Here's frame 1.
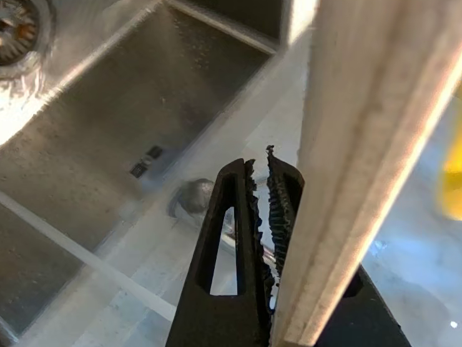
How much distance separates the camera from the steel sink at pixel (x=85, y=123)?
0.523 m

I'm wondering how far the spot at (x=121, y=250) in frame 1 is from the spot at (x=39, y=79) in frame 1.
0.245 m

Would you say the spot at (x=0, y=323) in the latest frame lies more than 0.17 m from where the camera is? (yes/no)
yes

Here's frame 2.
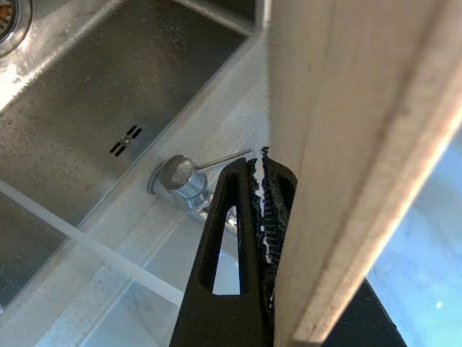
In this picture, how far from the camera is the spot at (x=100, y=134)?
0.520 m

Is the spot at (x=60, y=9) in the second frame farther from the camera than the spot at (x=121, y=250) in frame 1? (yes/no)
yes

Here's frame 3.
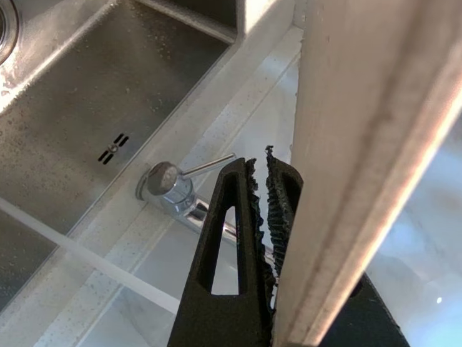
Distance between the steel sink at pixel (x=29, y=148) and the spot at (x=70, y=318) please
0.229 m

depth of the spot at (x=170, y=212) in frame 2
0.554 m

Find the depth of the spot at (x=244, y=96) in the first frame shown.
0.551 m

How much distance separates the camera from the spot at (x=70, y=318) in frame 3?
0.511 m

